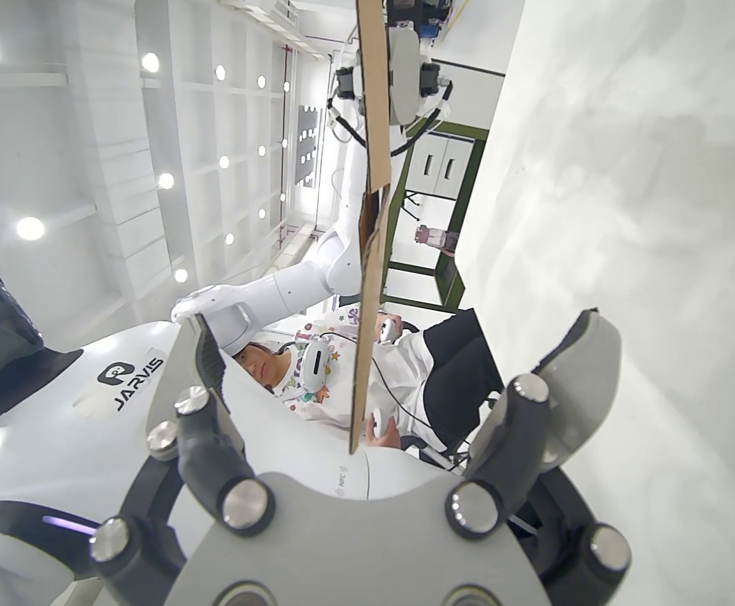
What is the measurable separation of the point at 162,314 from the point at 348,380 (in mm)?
5254

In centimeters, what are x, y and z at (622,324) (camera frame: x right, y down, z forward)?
(20.4, 1.7, 22.8)

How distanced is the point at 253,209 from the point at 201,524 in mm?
7109

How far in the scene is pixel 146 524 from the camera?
64 millimetres

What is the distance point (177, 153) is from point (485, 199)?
541.2 cm

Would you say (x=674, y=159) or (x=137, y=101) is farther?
(x=137, y=101)

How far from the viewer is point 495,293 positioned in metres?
0.474

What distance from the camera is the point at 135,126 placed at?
3928 millimetres

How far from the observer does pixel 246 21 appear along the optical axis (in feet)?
16.491

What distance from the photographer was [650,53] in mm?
210

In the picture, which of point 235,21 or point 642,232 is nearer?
point 642,232

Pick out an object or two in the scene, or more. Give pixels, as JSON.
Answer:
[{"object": "carton", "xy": [376, 99]}]

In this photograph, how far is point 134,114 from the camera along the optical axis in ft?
12.701

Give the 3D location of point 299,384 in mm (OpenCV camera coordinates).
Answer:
(-229, 269, 1008)

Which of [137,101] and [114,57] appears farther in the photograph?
[137,101]

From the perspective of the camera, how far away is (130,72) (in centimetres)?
369.0

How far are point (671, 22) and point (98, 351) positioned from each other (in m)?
0.655

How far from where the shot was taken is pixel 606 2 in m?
0.263
